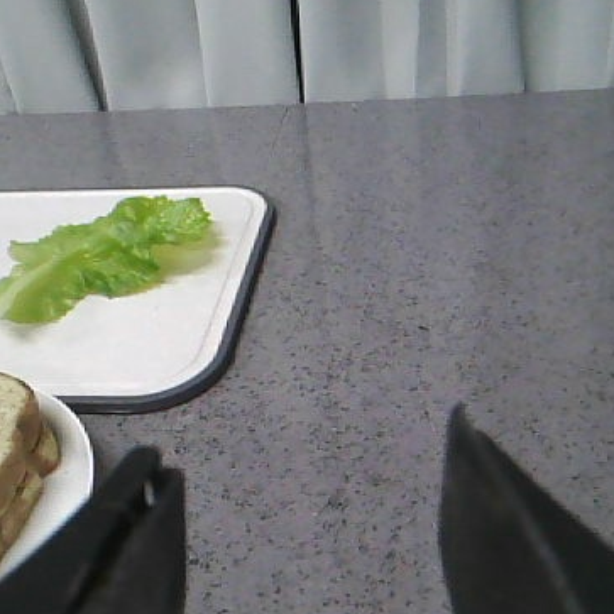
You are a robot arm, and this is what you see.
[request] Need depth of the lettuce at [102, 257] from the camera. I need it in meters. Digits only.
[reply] 0.522
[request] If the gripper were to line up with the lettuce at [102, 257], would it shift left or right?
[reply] left
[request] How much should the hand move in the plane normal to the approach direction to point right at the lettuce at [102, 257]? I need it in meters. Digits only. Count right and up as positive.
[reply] -0.124, -0.103
